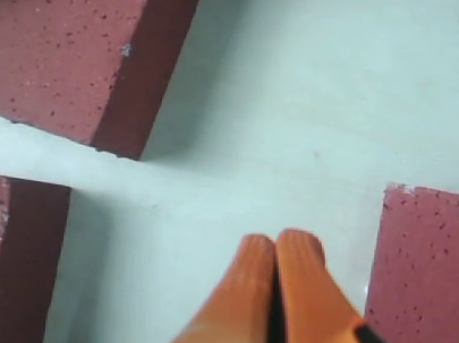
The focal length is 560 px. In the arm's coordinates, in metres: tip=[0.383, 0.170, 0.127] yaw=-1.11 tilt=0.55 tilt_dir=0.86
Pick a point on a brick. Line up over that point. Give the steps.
Brick: at (64, 41)
Going straight down, the gripper lands at: (345, 240)
Offset right in the image ≈ -0.123 m
Offset up in the image ≈ 0.089 m
Image right, in the arm's axes = (cos(yaw), sin(yaw)) = (cos(-1.11), sin(-1.11)) = (0.445, -0.896)
Image up, in the arm's axes = (-sin(yaw), cos(yaw)) = (0.896, 0.445)
Move = offset right * image right + offset up * image up = -0.123 * (0.445, -0.896) + 0.089 * (0.896, 0.445) = (0.025, 0.150) m
Target = tip + move = (0.383, 0.170) + (0.025, 0.150) = (0.408, 0.320) m
Distance to move = sqrt(0.025^2 + 0.150^2) = 0.152 m
Lined up to begin with (within 0.02 m)? 0.152 >= 0.02, so no
